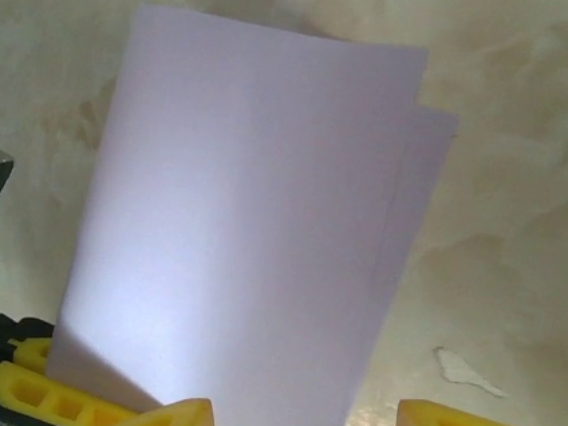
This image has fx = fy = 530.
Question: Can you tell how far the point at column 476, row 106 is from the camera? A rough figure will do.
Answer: 11 centimeters

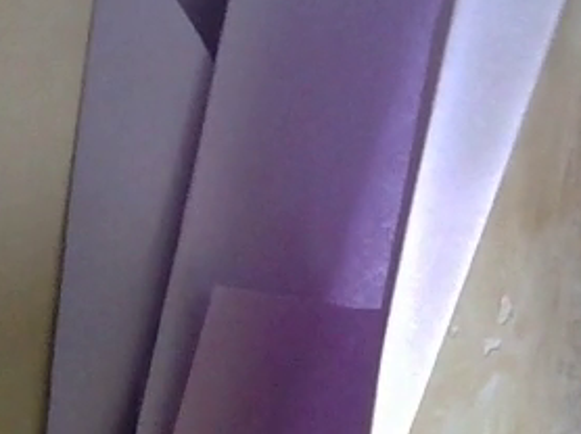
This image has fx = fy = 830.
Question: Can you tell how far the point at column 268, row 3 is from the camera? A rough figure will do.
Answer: 8 centimeters

